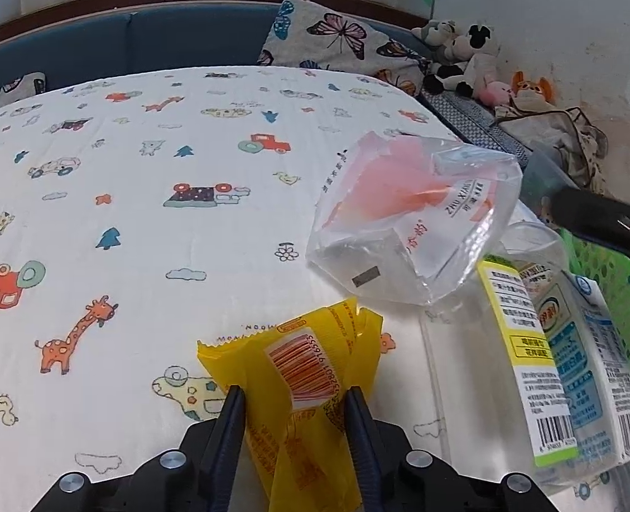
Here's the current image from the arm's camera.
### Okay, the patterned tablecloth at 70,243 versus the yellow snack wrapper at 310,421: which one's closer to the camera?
the yellow snack wrapper

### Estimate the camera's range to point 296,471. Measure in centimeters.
approx. 9.8 cm

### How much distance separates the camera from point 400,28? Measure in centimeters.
approx. 117.9 cm

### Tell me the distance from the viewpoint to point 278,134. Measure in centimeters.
approx. 30.8 cm

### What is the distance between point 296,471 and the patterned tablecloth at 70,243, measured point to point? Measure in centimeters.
approx. 18.6 cm

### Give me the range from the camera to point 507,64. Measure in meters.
approx. 1.046 m

